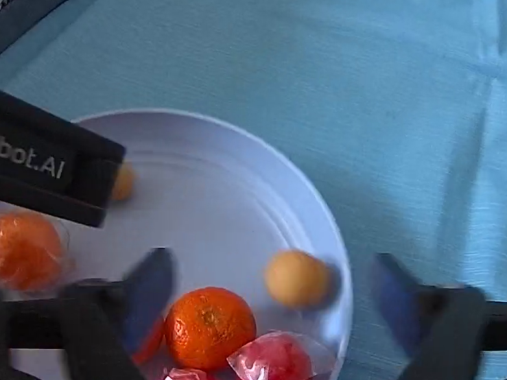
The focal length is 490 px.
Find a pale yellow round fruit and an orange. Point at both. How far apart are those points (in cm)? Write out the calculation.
Pale yellow round fruit: pixel (297, 278), depth ≈ 19.6 cm
Orange: pixel (211, 322), depth ≈ 17.8 cm
Difference across the image ≈ 3.6 cm
Depth difference = 19.6 - 17.8 = 1.8 cm
Straight-line distance = √(difference across the image² + depth difference²) = √(3.6² + 1.8²) = 4.0 cm
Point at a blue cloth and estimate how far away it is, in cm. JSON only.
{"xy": [423, 100], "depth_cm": 30.0}
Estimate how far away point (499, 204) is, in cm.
24.8
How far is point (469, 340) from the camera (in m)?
0.07
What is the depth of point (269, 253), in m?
0.22
